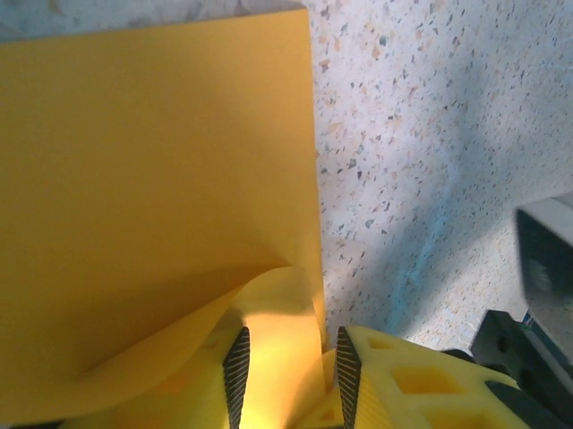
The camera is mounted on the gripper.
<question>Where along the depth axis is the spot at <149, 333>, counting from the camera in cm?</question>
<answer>7.2</answer>
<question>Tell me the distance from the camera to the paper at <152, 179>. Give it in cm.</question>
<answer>6.1</answer>
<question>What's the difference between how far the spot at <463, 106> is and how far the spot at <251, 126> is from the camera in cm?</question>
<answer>6.0</answer>
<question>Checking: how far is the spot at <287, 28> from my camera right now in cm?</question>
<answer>6.8</answer>
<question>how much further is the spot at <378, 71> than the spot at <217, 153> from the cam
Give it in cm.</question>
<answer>2.3</answer>
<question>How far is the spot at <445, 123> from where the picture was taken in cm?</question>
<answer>12.6</answer>
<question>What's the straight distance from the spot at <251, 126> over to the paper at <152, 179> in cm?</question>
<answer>2.2</answer>
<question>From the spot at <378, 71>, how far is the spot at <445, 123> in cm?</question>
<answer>4.9</answer>
